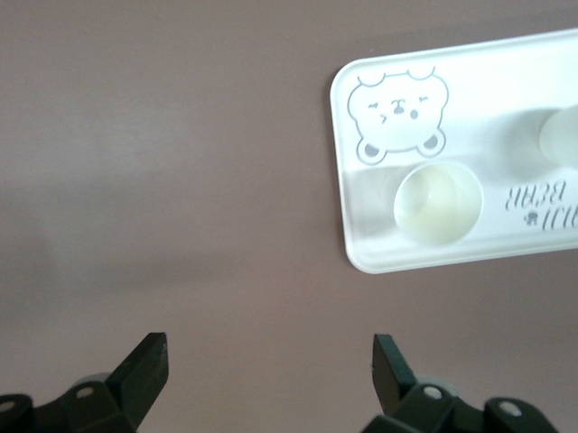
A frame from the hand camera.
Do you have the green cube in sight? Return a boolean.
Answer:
False
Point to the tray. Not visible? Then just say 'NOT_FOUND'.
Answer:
365,226
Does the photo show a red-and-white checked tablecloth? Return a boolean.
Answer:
False
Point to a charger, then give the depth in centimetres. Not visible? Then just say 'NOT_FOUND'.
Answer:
NOT_FOUND
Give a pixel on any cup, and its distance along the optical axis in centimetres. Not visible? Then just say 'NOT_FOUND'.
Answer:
438,202, 37.9 cm
